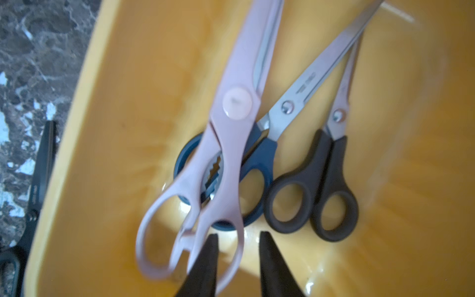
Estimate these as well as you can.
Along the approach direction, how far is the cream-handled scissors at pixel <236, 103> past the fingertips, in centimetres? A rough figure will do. 3 centimetres.
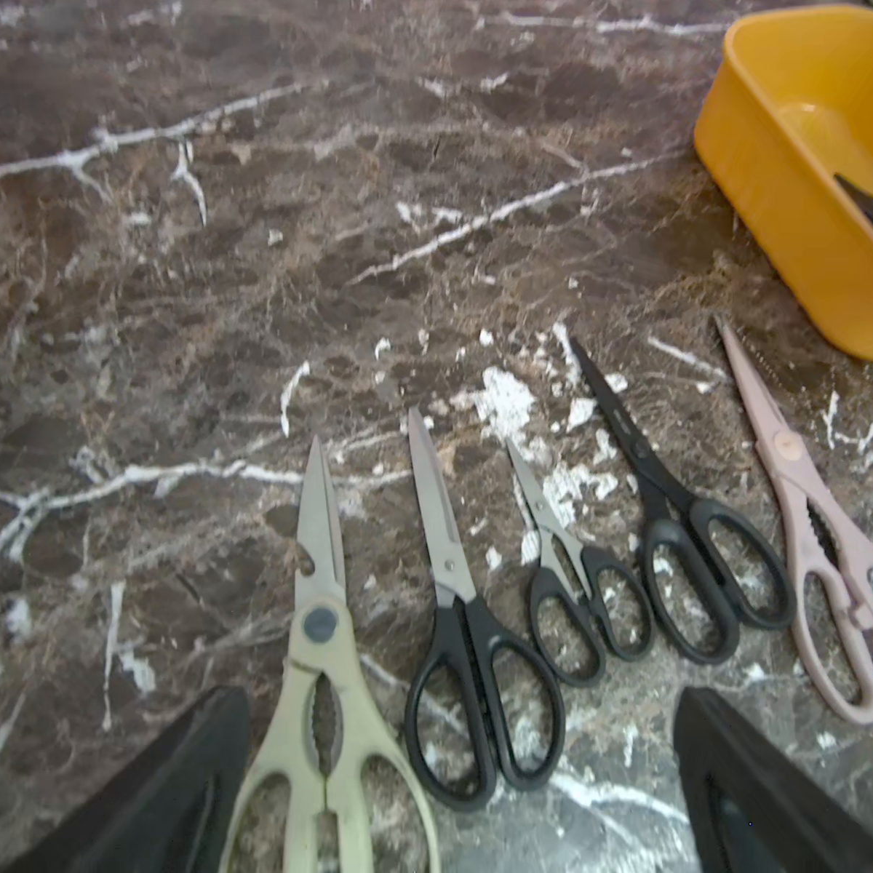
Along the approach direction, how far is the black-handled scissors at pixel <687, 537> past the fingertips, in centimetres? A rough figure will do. 13 centimetres.
